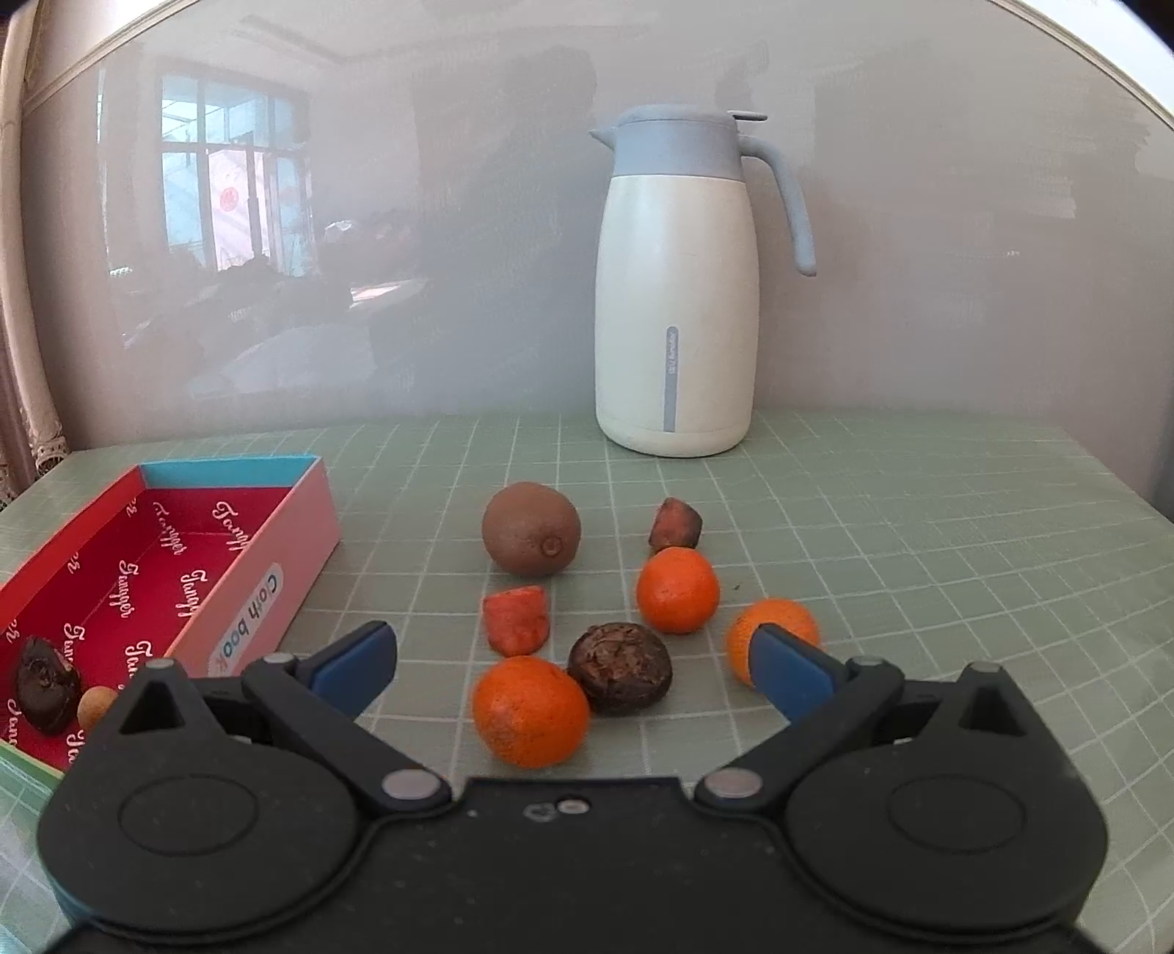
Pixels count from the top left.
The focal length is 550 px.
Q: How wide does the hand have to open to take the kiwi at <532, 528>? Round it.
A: 5 cm
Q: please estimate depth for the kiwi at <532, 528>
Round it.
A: 26 cm
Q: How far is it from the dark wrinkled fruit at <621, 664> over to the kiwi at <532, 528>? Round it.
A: 9 cm
